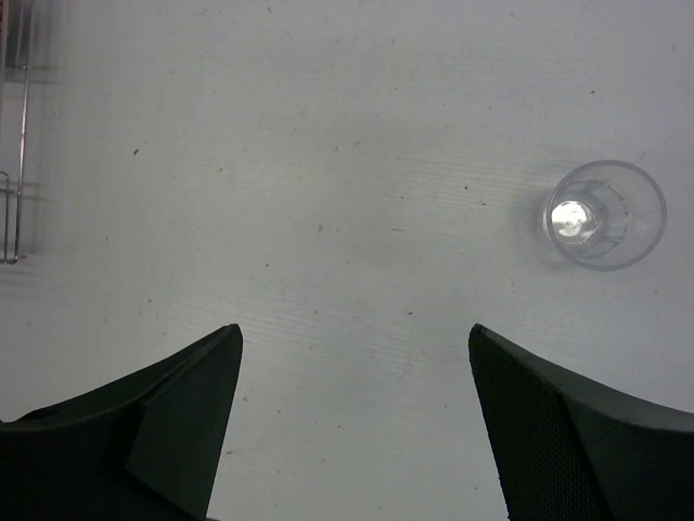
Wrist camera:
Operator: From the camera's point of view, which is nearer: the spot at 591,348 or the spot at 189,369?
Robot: The spot at 189,369.
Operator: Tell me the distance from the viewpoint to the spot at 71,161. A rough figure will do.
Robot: About 39 cm.
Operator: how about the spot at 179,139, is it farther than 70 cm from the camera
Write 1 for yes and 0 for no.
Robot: 0
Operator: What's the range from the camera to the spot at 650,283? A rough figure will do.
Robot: About 30 cm.
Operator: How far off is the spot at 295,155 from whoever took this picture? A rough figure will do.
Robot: About 35 cm.
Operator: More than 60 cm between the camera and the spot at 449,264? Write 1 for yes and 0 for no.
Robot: 0
